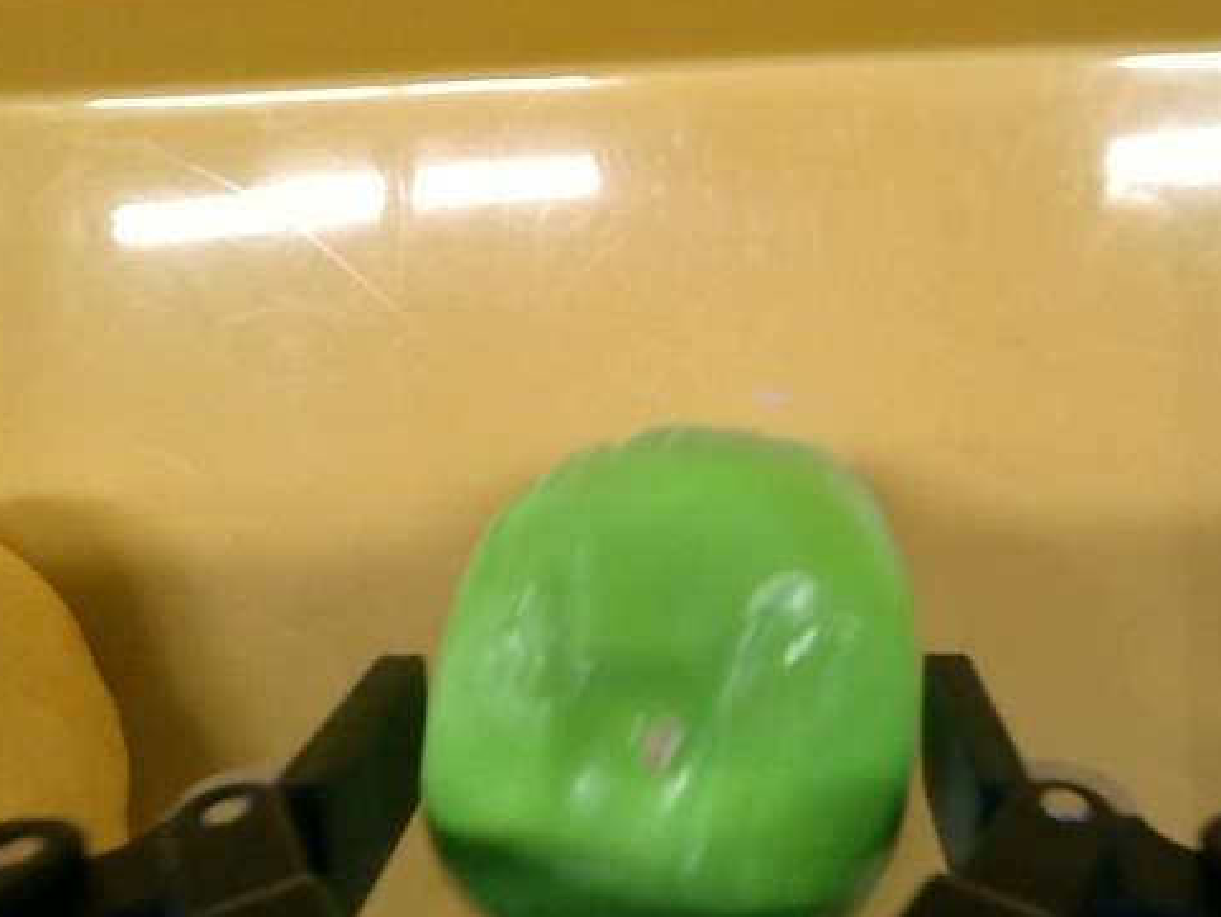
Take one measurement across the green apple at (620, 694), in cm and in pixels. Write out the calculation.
Real size ≈ 6.3 cm
Edges: (431, 694), (920, 694)
Apparent size = 920 - 431 = 489 px
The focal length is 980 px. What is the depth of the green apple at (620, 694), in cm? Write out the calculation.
Distance = focal length * real size / apparent size = 980 * 6.3 / 489 = 12.6 cm
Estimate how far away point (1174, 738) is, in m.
0.175
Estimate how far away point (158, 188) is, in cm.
18.7
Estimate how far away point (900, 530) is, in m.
0.179
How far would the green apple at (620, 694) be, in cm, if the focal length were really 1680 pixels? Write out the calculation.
Distance = focal length * real size / apparent size = 1680 * 6.3 / 489 = 21.6 cm
